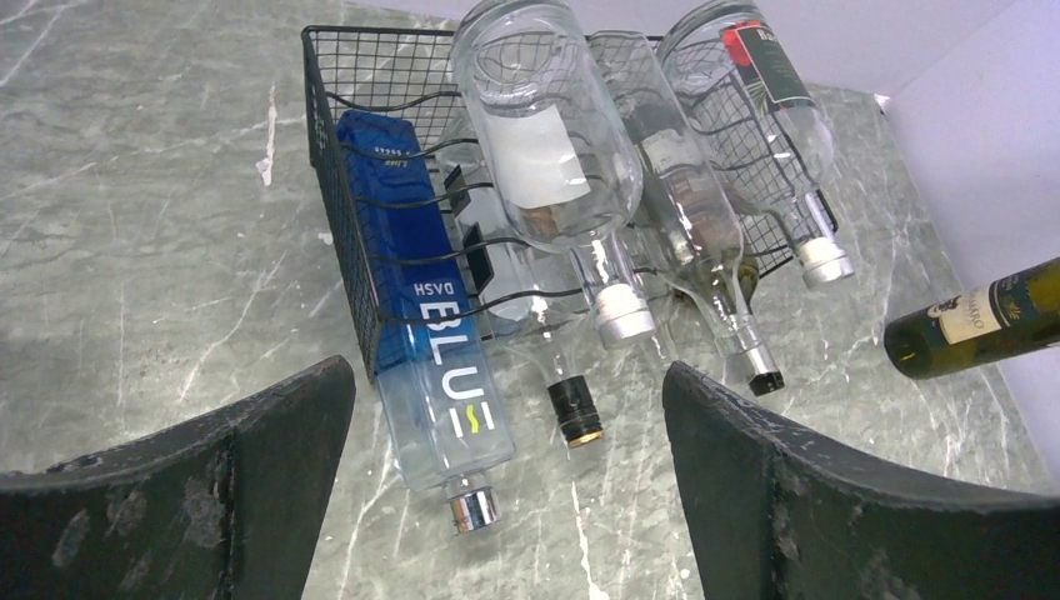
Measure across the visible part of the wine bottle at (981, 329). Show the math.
True size ≈ 6.9 cm
Edge pixels: (968, 293), (993, 360)
Apparent size = √((993 - 968)² + (360 - 293)²) = 72 px
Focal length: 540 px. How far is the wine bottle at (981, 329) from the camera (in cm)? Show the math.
Depth = focal length · true size / apparent size = 540 · 6.9 / 72 = 51.8 cm
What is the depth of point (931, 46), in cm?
74.2
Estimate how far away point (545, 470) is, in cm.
42.8
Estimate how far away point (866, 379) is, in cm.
58.3
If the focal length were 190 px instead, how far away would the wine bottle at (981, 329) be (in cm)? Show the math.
Depth = focal length · true size / apparent size = 190 · 6.9 / 72 = 18.2 cm
